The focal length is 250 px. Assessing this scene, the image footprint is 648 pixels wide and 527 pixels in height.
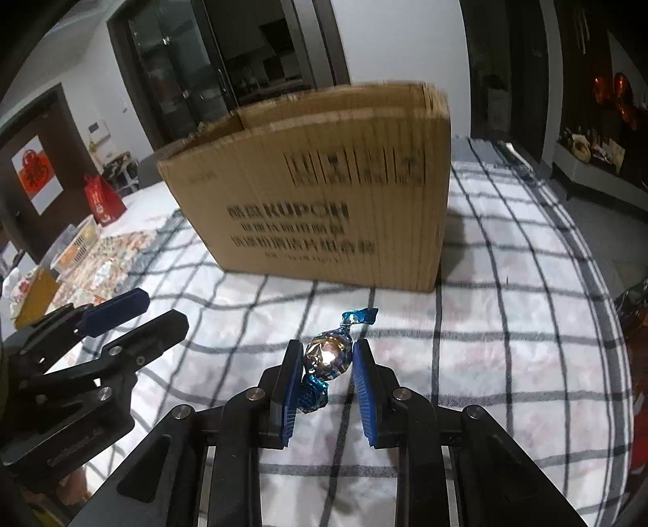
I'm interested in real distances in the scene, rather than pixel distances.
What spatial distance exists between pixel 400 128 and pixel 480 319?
0.524ft

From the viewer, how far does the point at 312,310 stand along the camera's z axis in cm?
22.2

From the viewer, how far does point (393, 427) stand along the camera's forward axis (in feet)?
0.219

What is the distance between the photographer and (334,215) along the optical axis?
0.166 meters

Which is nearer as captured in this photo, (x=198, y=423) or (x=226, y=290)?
(x=198, y=423)

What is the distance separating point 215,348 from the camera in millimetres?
215

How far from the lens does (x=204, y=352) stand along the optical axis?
0.214 m

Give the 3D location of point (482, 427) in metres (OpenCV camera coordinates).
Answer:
(0.049, 0.046, 0.057)

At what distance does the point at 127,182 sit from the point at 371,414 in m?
2.365

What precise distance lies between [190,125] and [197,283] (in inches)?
69.90

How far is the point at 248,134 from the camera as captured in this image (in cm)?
13.0

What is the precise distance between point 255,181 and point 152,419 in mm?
240

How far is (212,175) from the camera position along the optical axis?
163 millimetres

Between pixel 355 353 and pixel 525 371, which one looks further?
pixel 525 371

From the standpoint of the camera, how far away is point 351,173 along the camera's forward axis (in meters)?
0.135

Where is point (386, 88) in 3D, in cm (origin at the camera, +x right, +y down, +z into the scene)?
(5.8, -18.9, 19.1)

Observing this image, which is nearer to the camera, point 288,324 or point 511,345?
point 511,345

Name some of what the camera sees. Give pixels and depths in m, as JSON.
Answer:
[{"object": "candy", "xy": [328, 355], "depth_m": 0.115}, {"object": "box", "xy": [324, 203], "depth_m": 0.159}, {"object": "checked cloth", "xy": [506, 324], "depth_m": 0.167}]
